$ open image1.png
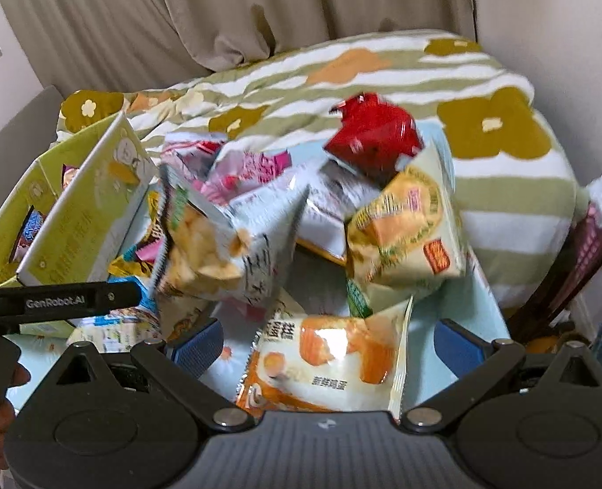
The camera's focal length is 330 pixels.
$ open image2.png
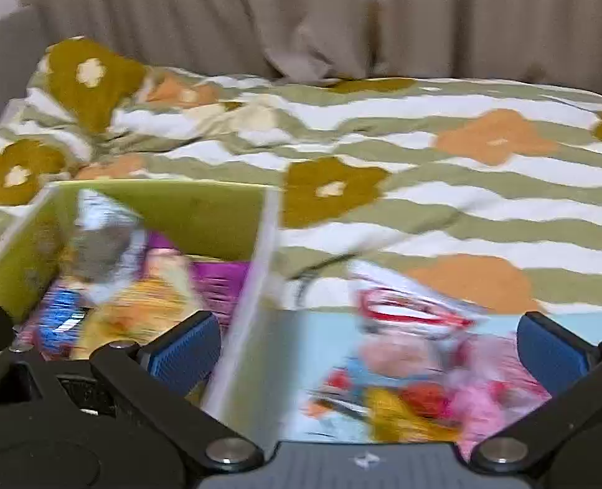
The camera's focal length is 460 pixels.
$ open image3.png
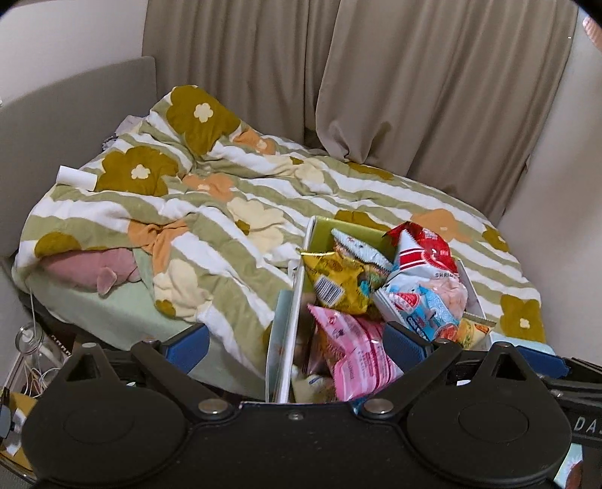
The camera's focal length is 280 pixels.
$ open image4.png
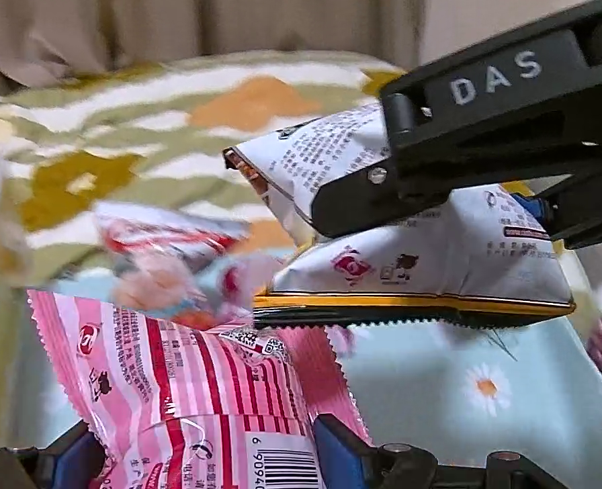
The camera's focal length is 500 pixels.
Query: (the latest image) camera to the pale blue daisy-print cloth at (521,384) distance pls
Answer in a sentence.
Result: The pale blue daisy-print cloth at (521,384) appears at a camera distance of 0.325 m.
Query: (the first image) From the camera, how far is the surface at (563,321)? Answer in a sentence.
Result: The camera's distance to the surface at (563,321) comes out to 0.735 m.
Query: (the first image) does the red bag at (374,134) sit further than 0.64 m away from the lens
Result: no
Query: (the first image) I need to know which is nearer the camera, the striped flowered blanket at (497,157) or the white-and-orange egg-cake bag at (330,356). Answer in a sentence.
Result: Comparing how far the striped flowered blanket at (497,157) and the white-and-orange egg-cake bag at (330,356) are from the camera, the nearer is the white-and-orange egg-cake bag.
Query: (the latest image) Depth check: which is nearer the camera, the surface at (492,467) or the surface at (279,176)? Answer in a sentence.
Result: For the surface at (492,467) versus the surface at (279,176), closer to the camera is the surface at (492,467).
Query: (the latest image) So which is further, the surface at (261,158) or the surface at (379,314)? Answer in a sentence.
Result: Measured from the camera, the farther of the surface at (261,158) and the surface at (379,314) is the surface at (261,158).
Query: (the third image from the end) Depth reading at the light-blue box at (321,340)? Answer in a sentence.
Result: The light-blue box at (321,340) is at a depth of 0.414 m.
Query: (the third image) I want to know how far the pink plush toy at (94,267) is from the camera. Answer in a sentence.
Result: The pink plush toy at (94,267) appears at a camera distance of 0.537 m.
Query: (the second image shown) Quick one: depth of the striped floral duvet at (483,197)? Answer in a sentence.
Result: The distance from the camera to the striped floral duvet at (483,197) is 0.812 m.
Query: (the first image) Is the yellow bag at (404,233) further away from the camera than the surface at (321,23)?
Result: no
